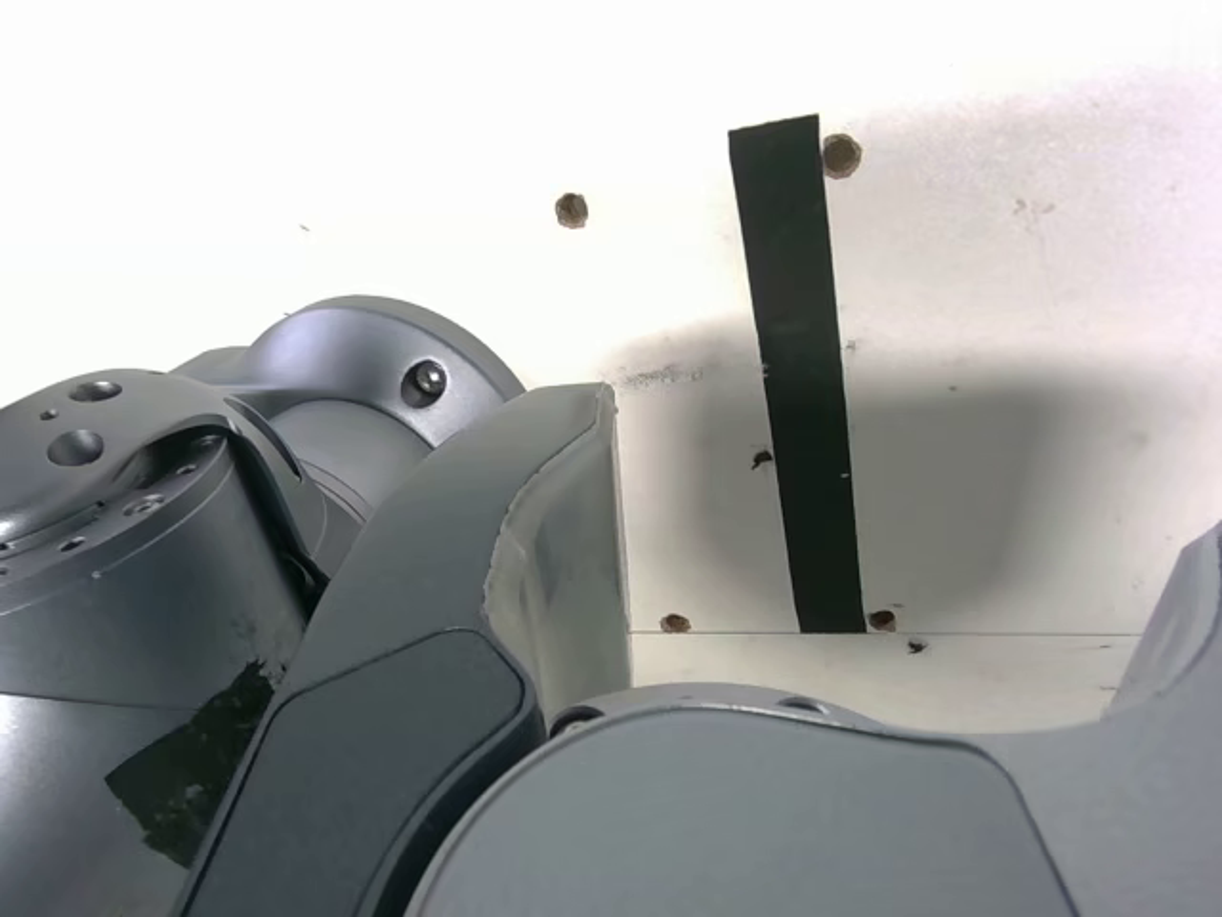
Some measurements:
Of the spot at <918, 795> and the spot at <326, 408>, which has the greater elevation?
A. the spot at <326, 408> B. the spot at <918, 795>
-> B.
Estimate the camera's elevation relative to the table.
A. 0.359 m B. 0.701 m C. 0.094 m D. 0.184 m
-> D.
